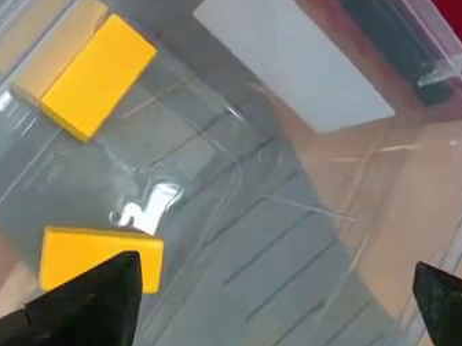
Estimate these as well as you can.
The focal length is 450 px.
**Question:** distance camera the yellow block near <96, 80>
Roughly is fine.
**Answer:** 23 cm

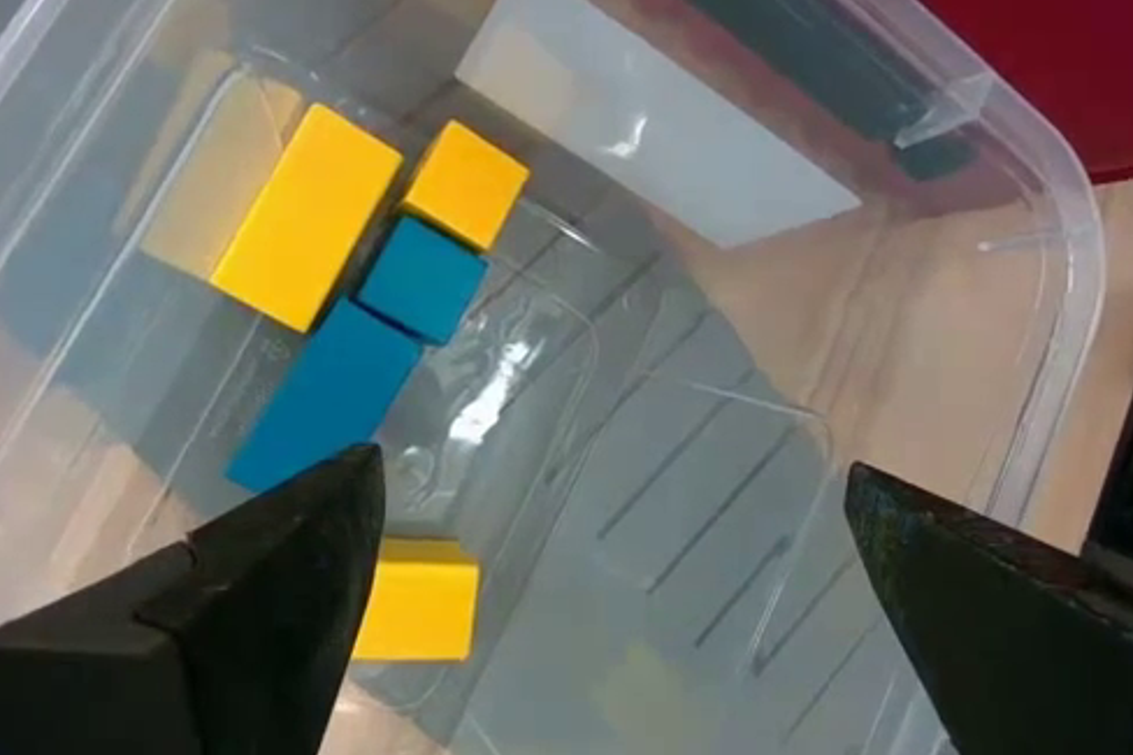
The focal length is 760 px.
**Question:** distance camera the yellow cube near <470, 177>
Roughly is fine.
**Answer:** 25 cm

